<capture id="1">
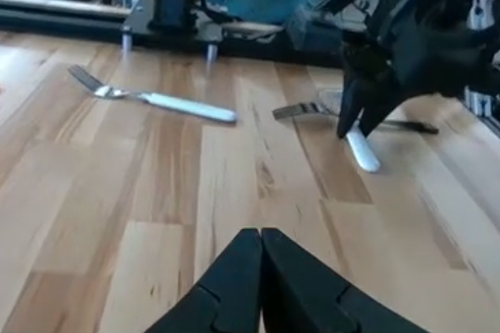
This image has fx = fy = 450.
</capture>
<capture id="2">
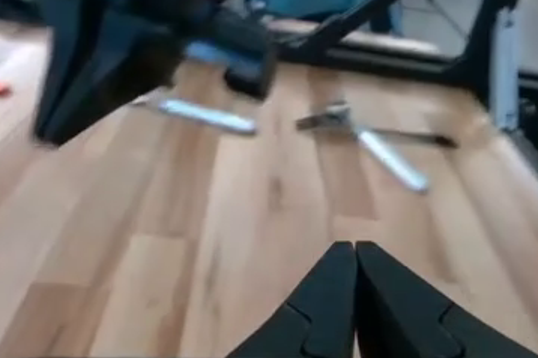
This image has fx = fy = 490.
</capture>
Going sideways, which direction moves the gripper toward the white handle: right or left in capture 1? right
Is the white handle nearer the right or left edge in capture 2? right
